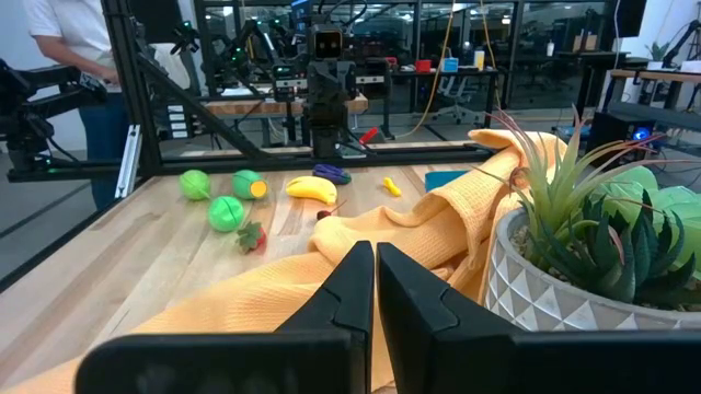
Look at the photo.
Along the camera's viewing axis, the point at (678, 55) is 2.84 m out.
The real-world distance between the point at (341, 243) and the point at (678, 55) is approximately 3.80 m.
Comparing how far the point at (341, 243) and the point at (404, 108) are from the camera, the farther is the point at (404, 108).
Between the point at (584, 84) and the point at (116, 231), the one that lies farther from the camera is the point at (584, 84).
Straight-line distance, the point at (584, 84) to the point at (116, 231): 4.11 m.
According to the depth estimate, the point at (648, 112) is 2.87 m from the camera.
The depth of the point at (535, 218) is 0.21 m.
